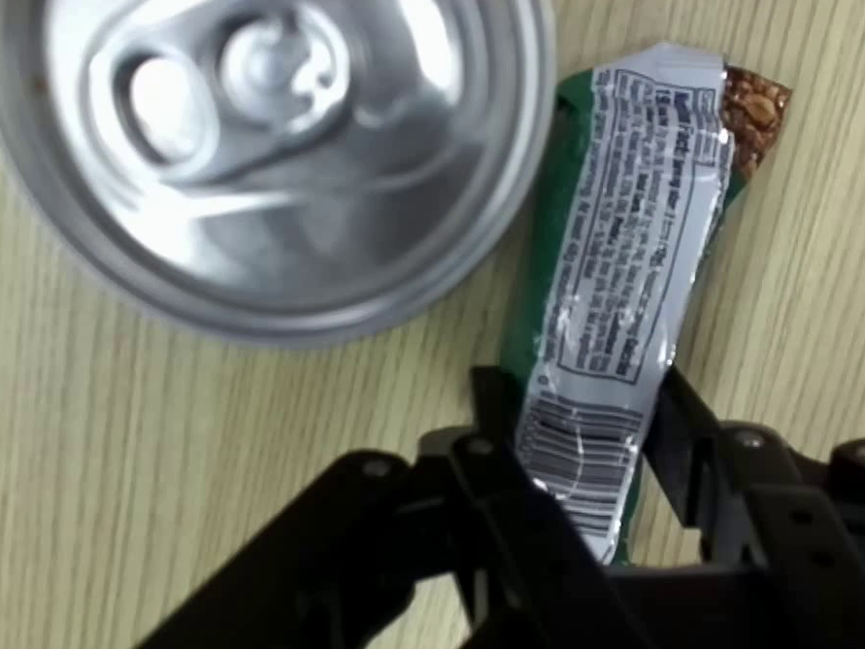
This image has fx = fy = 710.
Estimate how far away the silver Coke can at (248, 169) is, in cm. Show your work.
Actual size: about 5.1 cm
Opposite edges: (16, 169), (536, 169)
Size in pixels = 536 - 16 = 520 px
Depth = focal length * actual size / size in pixels = 710 * 5.1 / 520 = 7.0 cm
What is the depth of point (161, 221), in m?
0.070
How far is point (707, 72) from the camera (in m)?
0.142
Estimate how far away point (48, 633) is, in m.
0.192
